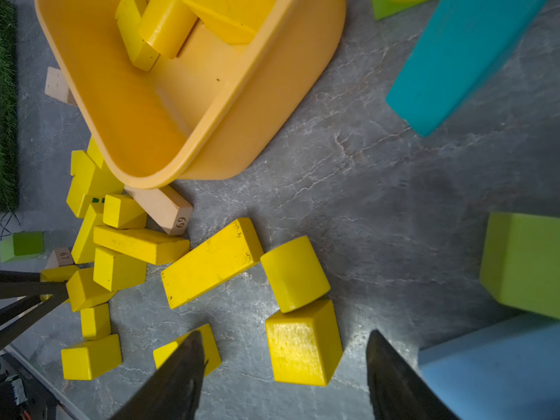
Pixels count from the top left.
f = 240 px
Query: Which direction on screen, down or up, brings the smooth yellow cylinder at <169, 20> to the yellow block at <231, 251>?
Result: down
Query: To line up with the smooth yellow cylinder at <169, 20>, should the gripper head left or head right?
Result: left
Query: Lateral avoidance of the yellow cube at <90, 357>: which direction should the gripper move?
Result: right
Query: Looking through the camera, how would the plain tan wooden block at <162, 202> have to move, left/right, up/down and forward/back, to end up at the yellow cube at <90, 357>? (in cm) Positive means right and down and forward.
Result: -8.4, 13.5, 3.2
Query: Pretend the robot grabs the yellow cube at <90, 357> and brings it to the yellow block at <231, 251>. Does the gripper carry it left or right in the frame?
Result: right
